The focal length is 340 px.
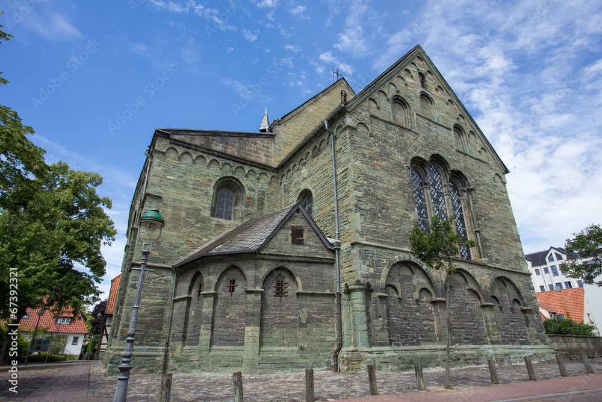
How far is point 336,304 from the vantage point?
1144 cm

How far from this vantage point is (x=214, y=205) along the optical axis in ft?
52.4

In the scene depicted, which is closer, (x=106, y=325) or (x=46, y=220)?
(x=46, y=220)

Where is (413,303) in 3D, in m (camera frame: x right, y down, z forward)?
(3.97, 3.60, 11.94)

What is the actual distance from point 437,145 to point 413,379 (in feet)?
36.1

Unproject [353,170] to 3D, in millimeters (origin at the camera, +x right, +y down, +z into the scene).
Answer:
(1946, -1125, 12680)

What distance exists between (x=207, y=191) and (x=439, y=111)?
12.4m

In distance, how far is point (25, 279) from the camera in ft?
50.2

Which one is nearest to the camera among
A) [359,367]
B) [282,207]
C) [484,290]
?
[359,367]

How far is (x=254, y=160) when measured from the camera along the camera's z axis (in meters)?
17.5

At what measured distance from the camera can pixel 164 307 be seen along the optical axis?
1284 cm

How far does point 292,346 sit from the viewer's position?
10625 millimetres

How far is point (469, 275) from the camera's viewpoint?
1388 cm

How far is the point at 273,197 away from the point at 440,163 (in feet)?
27.5

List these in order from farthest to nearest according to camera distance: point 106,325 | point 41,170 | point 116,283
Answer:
point 116,283
point 106,325
point 41,170

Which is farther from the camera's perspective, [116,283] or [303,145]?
[116,283]

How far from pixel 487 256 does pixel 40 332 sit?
2972 cm

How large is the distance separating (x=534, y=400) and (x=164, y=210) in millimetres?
13208

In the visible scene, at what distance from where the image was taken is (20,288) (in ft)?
51.0

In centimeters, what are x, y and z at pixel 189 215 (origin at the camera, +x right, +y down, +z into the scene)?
(-482, 63, 1473)

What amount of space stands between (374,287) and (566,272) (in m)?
14.5

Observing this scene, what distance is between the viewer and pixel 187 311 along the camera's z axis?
474 inches

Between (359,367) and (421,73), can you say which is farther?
(421,73)
